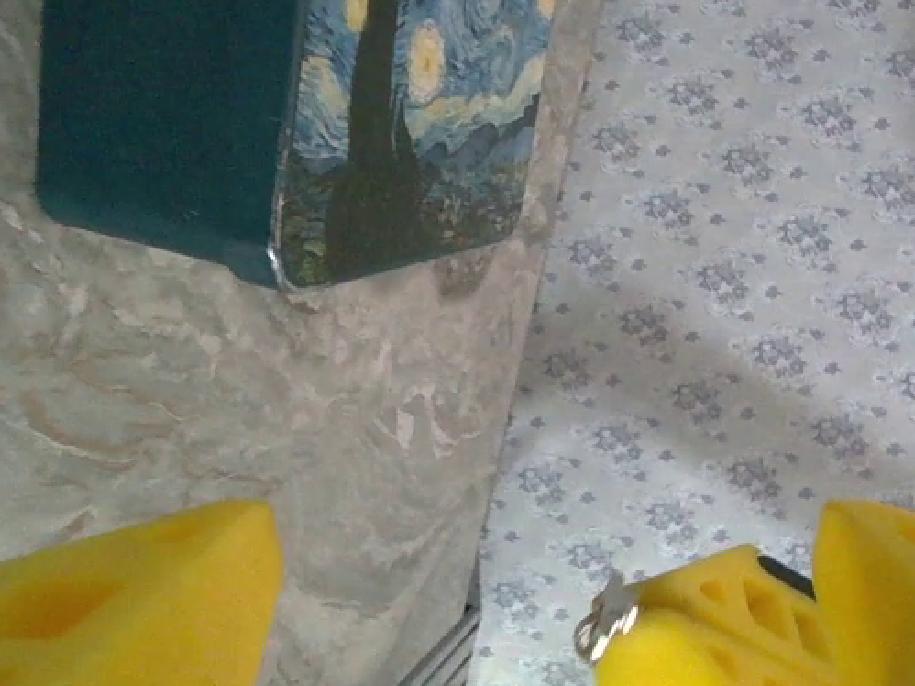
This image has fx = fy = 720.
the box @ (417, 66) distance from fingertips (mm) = 147
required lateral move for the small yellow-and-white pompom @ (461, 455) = Not in frame
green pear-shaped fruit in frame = No
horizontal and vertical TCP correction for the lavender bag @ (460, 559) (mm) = Lavender bag not visible
